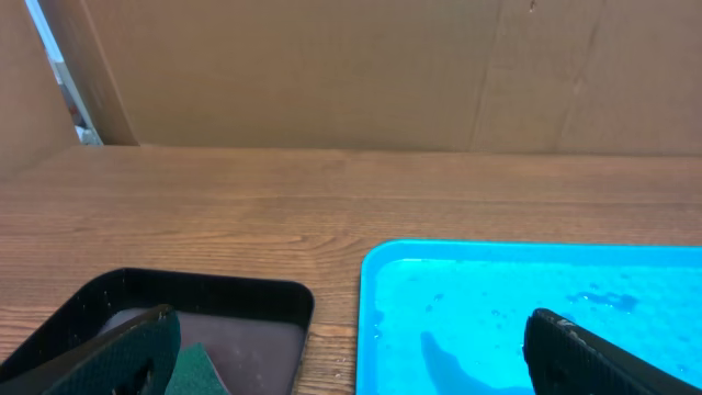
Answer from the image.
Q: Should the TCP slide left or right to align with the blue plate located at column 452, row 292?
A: Right
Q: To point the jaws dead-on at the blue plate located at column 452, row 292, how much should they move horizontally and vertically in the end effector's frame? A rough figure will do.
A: Right by 9 cm, down by 15 cm
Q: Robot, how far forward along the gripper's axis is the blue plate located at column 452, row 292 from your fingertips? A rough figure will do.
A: 19 cm
